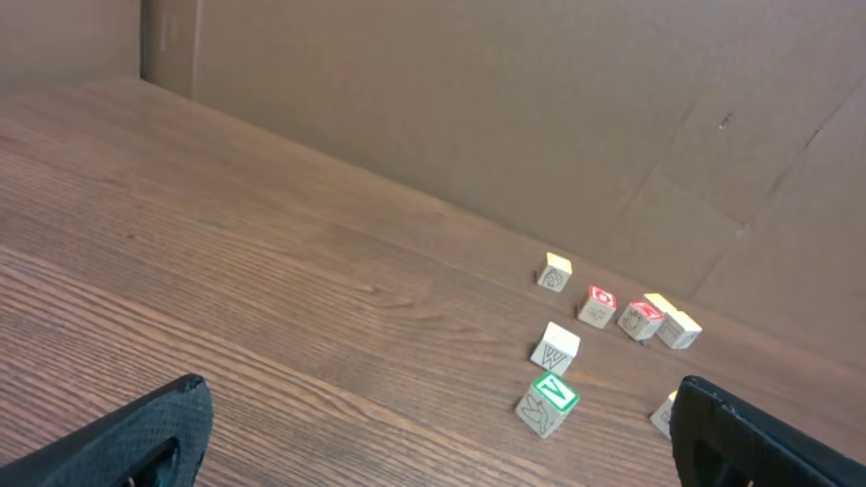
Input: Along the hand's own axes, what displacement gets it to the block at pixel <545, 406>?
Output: 80 millimeters to the right; 169 millimeters down; 159 millimeters forward.
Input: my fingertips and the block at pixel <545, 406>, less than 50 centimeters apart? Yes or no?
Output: Yes.
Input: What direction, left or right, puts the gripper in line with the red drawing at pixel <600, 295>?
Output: Right.
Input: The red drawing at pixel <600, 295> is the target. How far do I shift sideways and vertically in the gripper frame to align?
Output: 179 millimeters to the right; 188 millimeters down.
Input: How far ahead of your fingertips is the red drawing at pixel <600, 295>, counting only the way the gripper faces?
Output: Around 333 millimeters.
